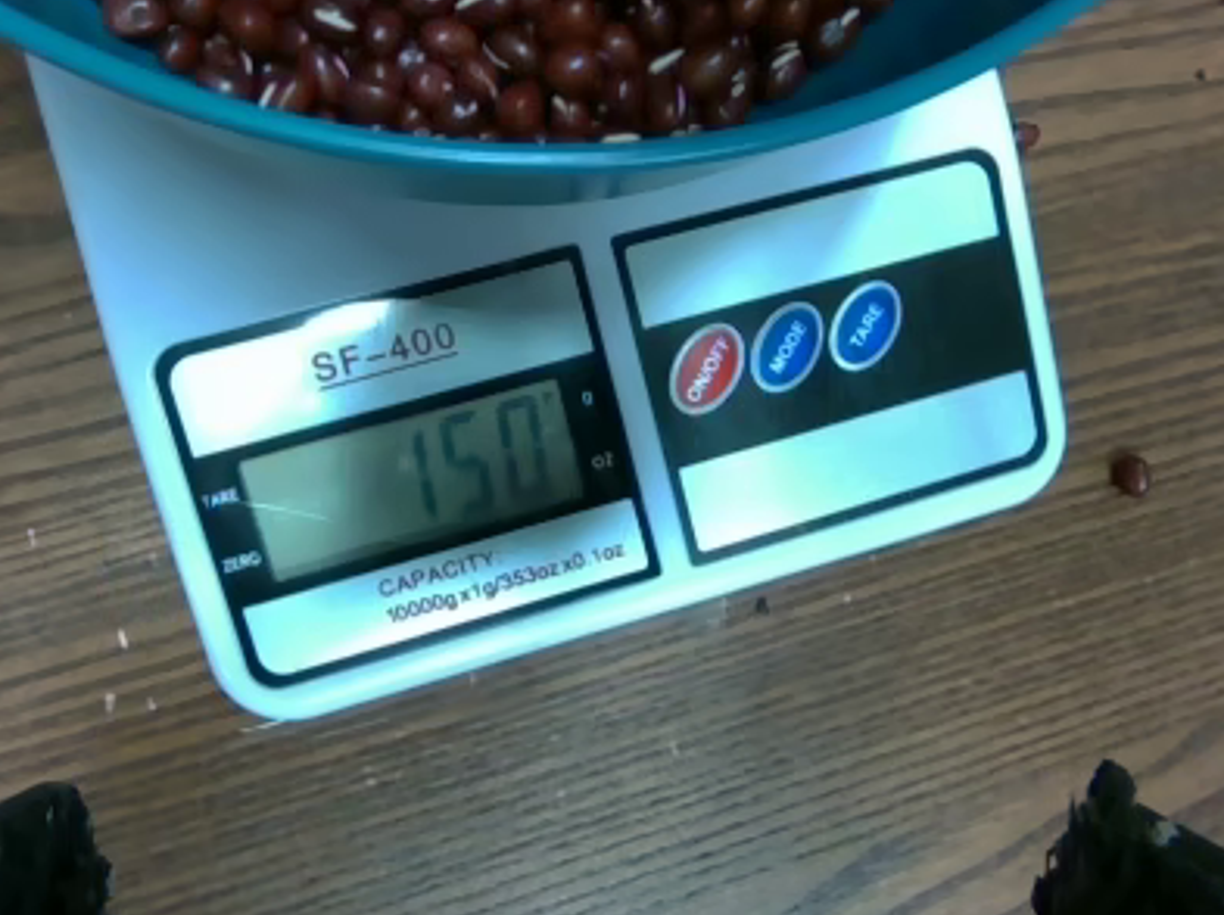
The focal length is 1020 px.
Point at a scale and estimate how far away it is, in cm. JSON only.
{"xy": [521, 421], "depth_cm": 16.4}
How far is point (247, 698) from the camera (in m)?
0.161
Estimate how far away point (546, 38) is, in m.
0.130
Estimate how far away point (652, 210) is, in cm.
16.3
